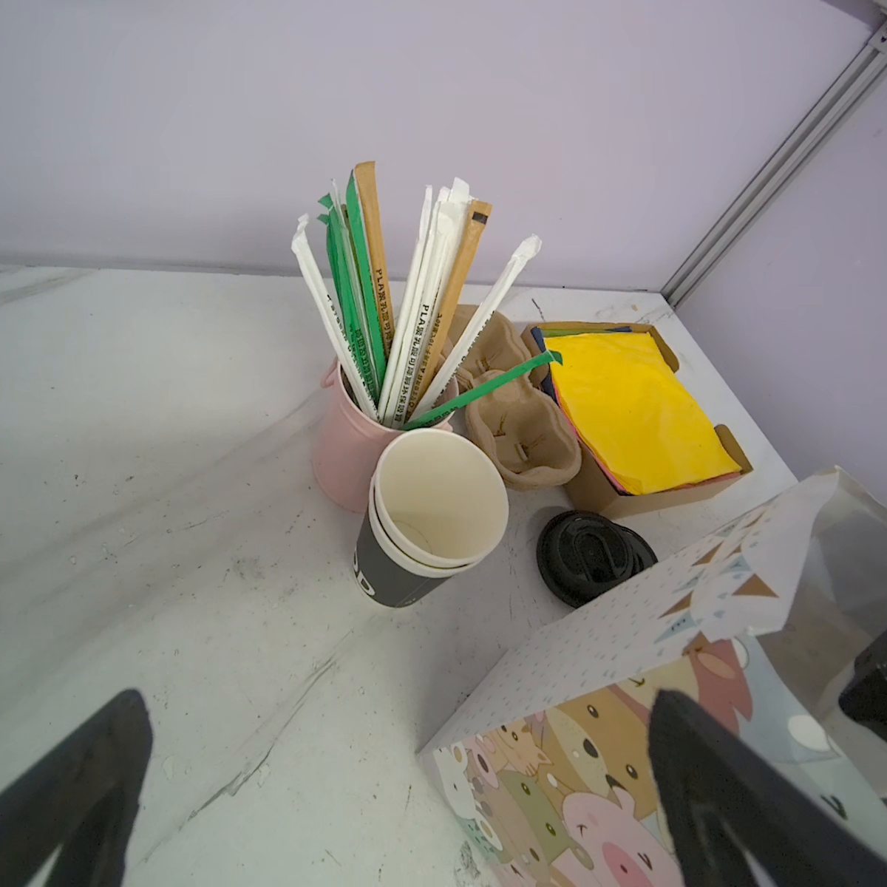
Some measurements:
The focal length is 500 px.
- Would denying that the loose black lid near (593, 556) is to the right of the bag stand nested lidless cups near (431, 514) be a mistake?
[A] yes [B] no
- A
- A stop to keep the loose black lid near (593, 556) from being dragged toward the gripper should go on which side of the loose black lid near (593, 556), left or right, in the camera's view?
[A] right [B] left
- B
